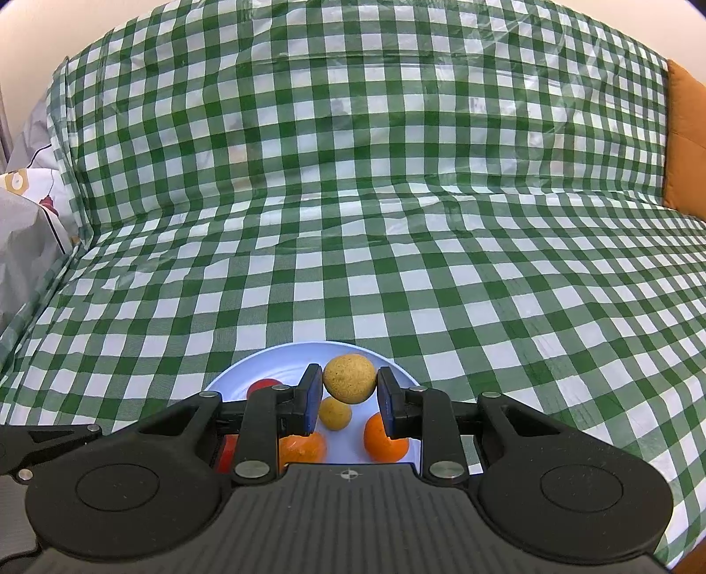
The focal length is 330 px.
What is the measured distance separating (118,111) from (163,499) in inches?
26.02

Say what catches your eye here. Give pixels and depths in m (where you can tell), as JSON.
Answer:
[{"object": "green-and-white checked cloth", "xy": [353, 221], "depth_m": 0.468}, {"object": "tan-yellow ball", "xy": [349, 379], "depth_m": 0.133}, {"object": "grey patterned pillow", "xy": [22, 221]}, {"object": "smaller yellow ball", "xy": [336, 413], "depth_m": 0.237}]

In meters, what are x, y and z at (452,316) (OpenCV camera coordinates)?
(0.108, 0.022, 0.337)

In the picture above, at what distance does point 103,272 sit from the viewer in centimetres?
41.5

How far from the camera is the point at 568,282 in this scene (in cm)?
35.2

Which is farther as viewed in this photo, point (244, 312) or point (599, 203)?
point (599, 203)

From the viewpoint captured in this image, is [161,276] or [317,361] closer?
[317,361]

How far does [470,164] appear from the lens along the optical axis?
0.546m

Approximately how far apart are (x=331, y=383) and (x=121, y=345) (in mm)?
325

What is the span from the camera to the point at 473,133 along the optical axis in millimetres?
512

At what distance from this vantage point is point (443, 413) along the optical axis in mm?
82

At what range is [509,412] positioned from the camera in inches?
3.21

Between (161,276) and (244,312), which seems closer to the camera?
(244,312)

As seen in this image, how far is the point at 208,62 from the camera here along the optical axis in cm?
42.0

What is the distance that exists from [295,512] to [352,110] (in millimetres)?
563

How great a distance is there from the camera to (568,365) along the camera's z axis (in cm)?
27.1

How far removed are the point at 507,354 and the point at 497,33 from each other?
0.563 m

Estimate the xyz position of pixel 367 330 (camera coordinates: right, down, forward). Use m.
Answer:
(0.017, 0.035, 0.329)
